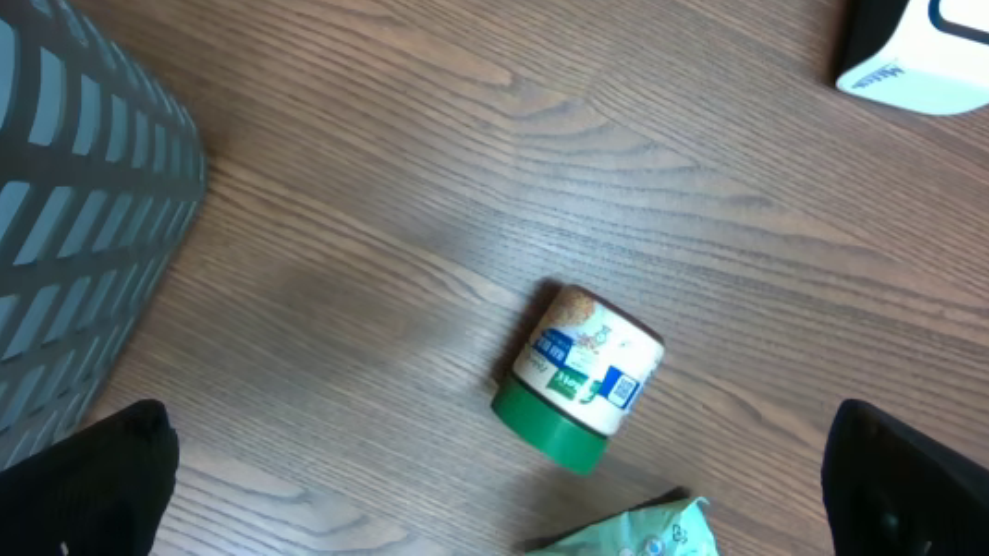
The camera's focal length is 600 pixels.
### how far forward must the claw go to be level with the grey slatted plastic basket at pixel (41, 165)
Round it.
Approximately 3 inches.

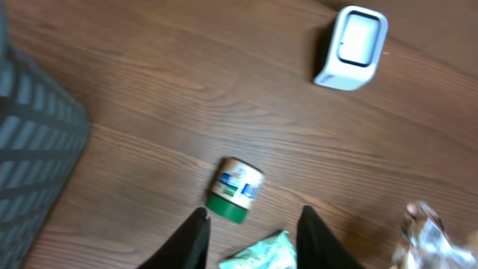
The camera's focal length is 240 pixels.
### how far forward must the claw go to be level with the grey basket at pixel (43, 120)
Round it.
Approximately 5 inches.

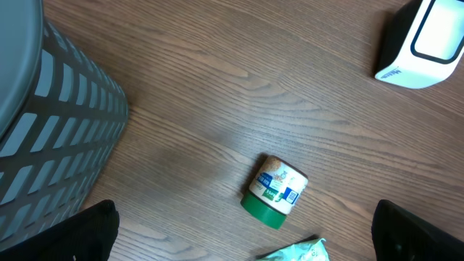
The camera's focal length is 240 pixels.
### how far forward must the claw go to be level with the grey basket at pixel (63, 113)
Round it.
Approximately 3 inches.

